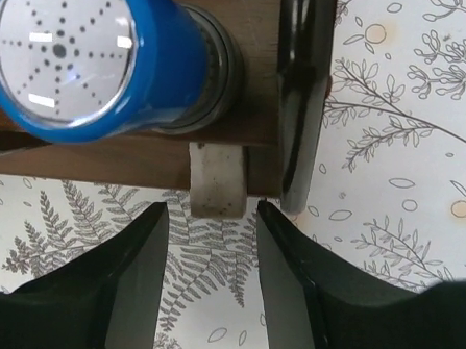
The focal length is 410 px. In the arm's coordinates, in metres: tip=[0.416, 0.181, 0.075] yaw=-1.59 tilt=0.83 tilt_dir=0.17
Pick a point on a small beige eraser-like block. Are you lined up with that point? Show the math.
Small beige eraser-like block: pixel (218, 191)
Spot straight below the gripper: (211, 212)
Gap right in the picture ≈ 0.005 m
Gap up in the picture ≈ 0.009 m
Picture right, in the arm's axes = (cos(yaw), sin(yaw)) = (cos(-1.59), sin(-1.59)) = (-0.019, -1.000)
Picture up, in the arm's axes = (-sin(yaw), cos(yaw)) = (1.000, -0.019)
Move = gap right * picture right + gap up * picture up = 0.005 * (-0.019, -1.000) + 0.009 * (1.000, -0.019) = (0.009, -0.005) m
New position = tip + move = (0.416, 0.181) + (0.009, -0.005) = (0.425, 0.176) m
Distance to move = sqrt(0.009^2 + (-0.005)^2) = 0.010 m
Lined up (within 0.02 m)? 0.010 < 0.02, so yes
